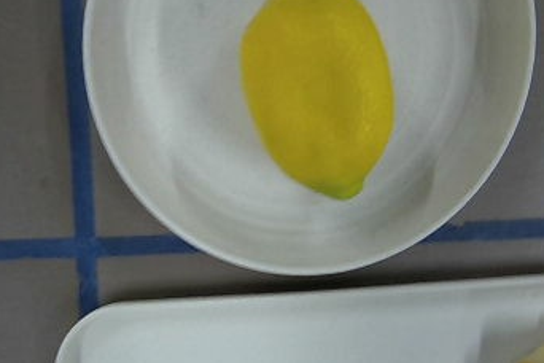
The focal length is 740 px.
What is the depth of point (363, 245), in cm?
34.7
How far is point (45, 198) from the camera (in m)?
0.353
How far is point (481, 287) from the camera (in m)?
0.362
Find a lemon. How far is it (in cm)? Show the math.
Position in the image: (317, 85)
Edges: (247, 100), (389, 72)
Apparent size = √((389 − 247)² + (100 − 72)²) = 145 px
Real size ≈ 5.8 cm
Distance = focal length × real size ÷ apparent size = 740 × 5.8 ÷ 145 = 29.6 cm
